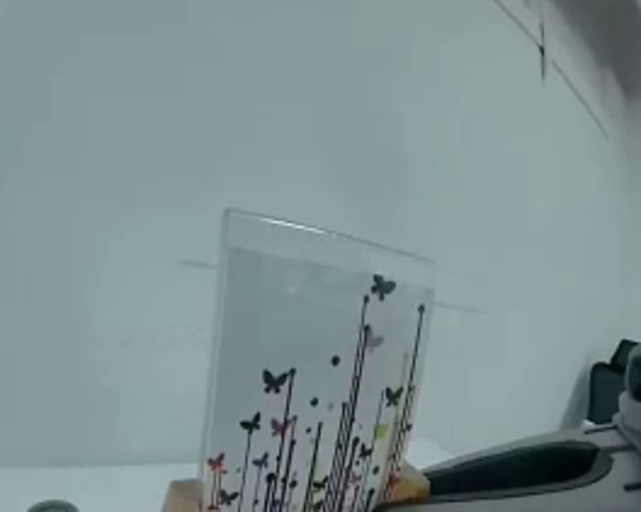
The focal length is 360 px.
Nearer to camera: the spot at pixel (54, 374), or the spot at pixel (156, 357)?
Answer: the spot at pixel (54, 374)
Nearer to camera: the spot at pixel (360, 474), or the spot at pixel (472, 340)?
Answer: the spot at pixel (360, 474)
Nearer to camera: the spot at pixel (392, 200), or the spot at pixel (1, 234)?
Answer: the spot at pixel (1, 234)
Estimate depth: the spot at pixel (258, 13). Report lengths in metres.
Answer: 0.722 meters
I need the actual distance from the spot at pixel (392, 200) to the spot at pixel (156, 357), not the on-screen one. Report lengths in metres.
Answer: 0.661 meters
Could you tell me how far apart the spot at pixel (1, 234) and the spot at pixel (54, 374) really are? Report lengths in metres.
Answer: 0.270 meters
